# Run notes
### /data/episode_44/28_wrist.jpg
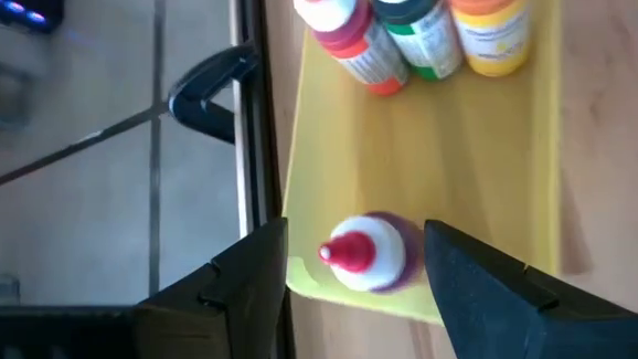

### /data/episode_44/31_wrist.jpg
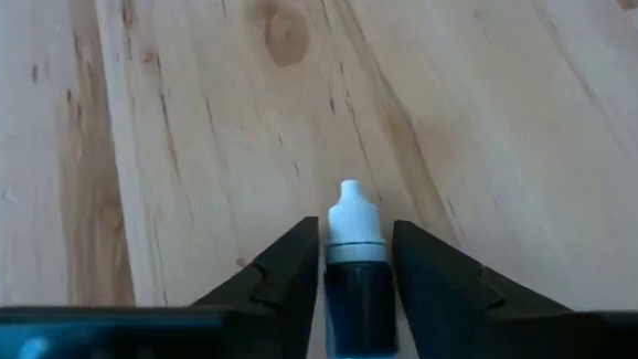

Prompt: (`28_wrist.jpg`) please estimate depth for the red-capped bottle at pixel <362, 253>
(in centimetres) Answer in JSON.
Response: {"result_cm": 13.1}

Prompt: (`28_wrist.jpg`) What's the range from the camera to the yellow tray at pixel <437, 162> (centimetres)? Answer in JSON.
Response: {"result_cm": 21.9}

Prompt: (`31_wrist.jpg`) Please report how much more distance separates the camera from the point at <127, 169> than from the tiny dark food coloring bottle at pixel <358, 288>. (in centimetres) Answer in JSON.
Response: {"result_cm": 2.5}

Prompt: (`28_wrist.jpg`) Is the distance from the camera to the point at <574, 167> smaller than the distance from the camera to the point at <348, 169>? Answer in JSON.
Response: {"result": true}

